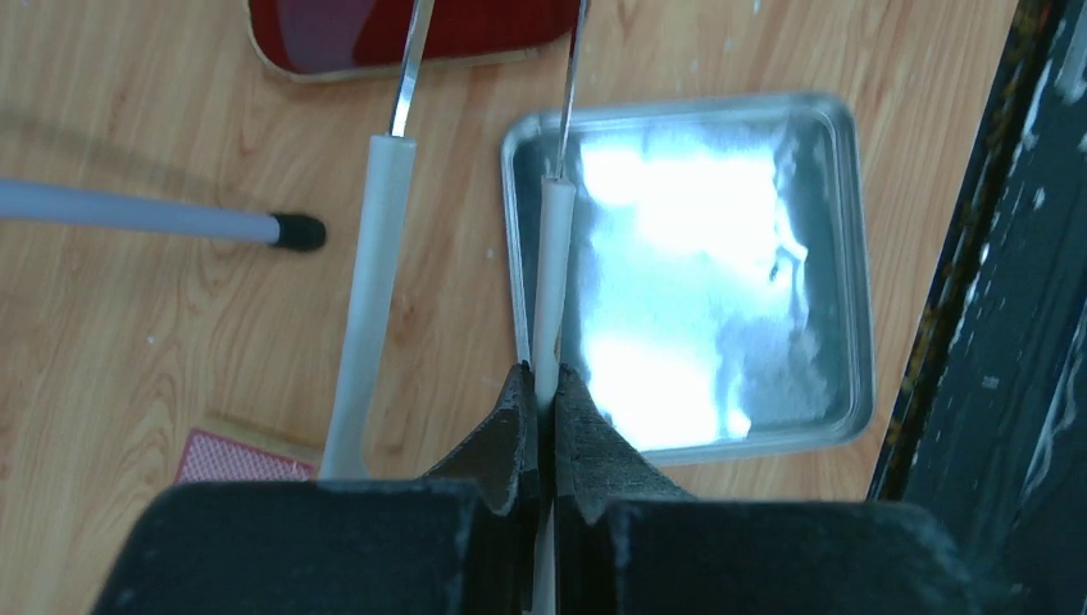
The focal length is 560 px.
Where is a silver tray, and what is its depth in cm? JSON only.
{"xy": [718, 320], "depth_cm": 29.7}
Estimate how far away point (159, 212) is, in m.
0.214
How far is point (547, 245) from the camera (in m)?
0.111
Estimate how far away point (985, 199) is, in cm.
30.5
